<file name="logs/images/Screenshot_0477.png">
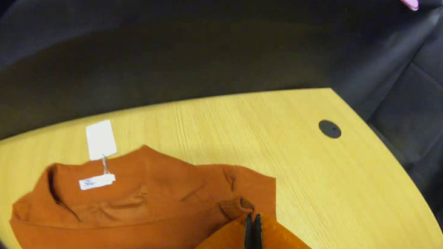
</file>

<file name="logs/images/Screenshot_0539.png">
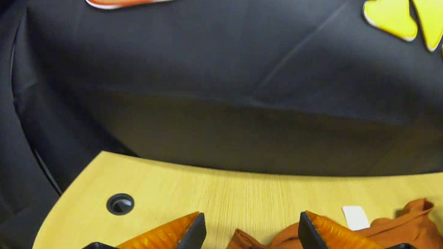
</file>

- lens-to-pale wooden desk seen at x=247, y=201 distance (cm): 33.2
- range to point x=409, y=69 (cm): 18.8
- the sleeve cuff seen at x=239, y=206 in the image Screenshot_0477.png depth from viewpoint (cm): 21.2
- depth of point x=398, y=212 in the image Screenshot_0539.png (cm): 24.3
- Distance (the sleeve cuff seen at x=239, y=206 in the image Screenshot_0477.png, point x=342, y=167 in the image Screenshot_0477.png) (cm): 18.7
